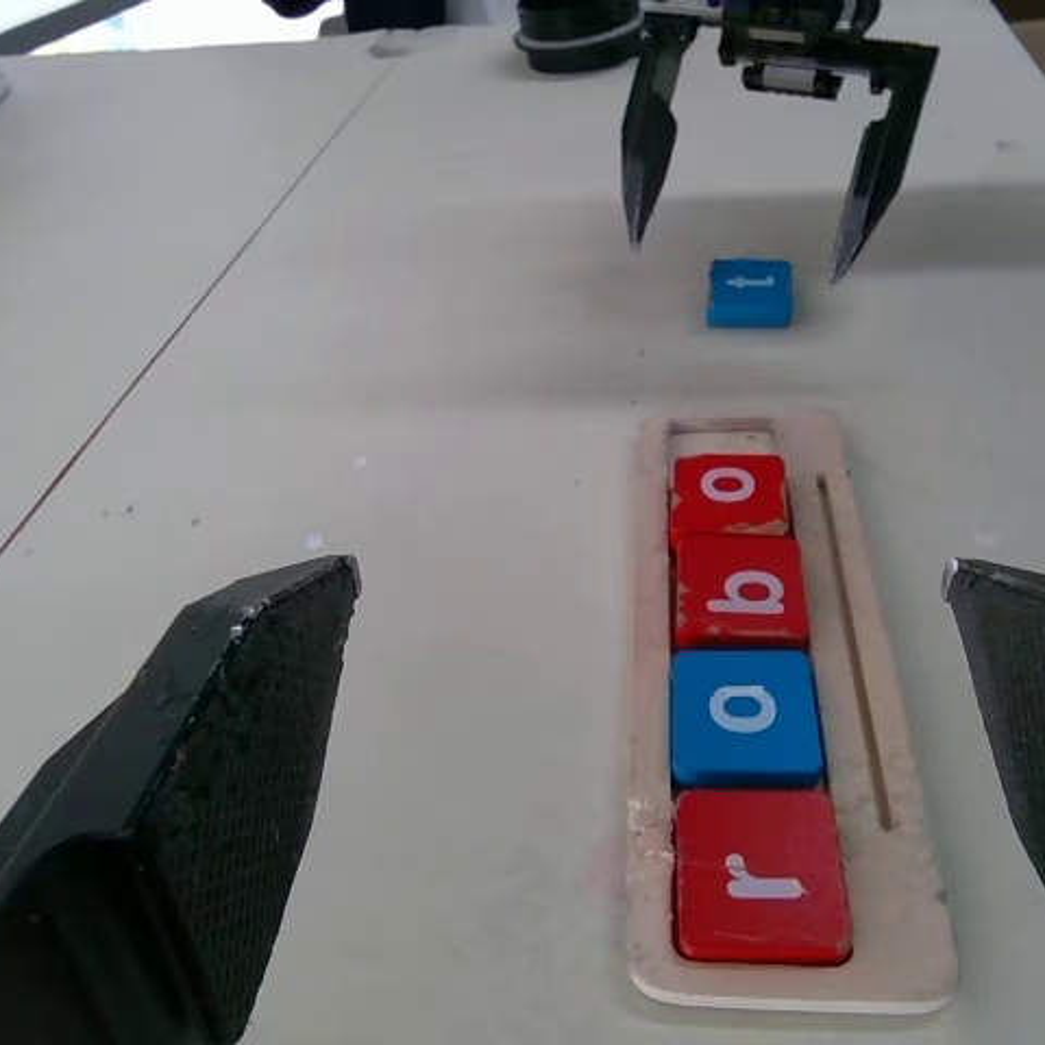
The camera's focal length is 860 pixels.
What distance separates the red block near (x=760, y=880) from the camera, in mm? 160 millimeters
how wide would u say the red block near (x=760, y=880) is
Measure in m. 0.03 meters
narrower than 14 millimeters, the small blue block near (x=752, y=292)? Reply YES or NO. NO
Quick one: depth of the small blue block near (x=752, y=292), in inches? 12 inches
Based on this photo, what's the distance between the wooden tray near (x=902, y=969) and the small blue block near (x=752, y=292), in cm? 22 centimeters
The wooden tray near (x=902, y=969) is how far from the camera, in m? 0.15 meters
